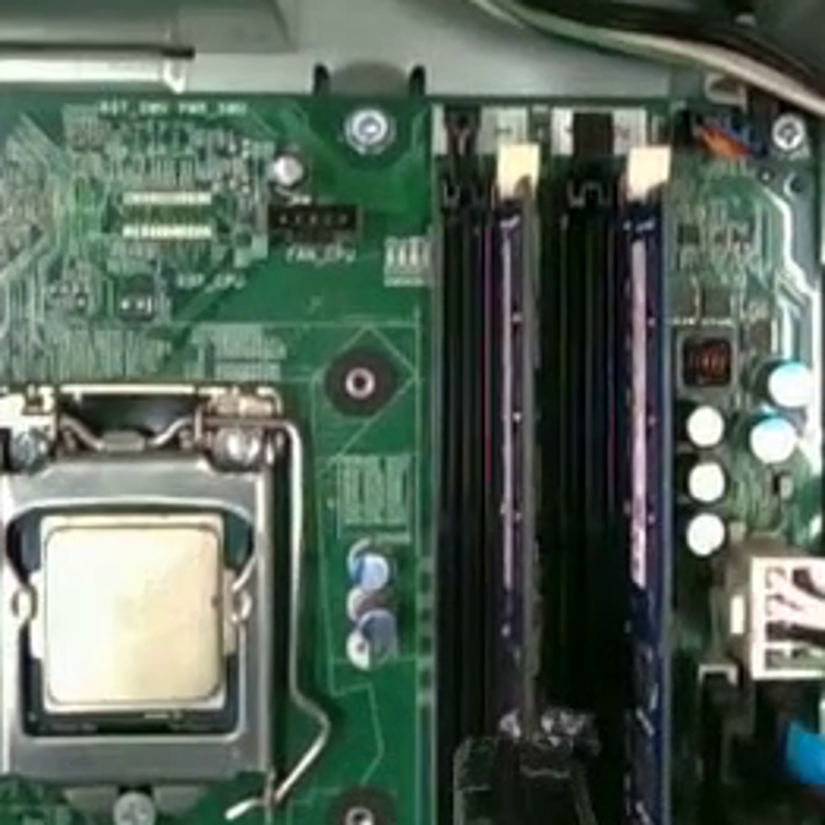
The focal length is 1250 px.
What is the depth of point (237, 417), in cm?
20.9
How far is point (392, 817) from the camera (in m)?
0.212
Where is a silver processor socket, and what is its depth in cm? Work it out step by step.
Position in the image: (136, 612)
Edge pixels: (145, 386), (164, 785)
Apparent size = sqrt((164 - 145)**2 + (785 - 386)**2) = 399 px
Physical size ~ 6.6 cm
Depth = focal length * physical size / apparent size = 1250 * 6.6 / 399 = 20.7 cm
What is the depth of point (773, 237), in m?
0.217
